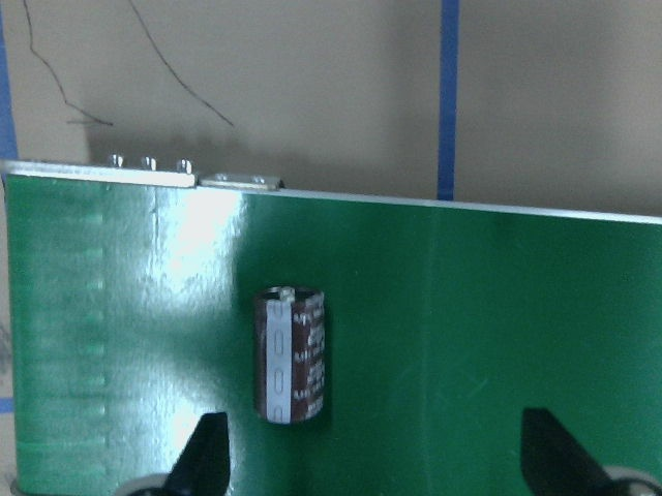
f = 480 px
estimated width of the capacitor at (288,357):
3.0 cm
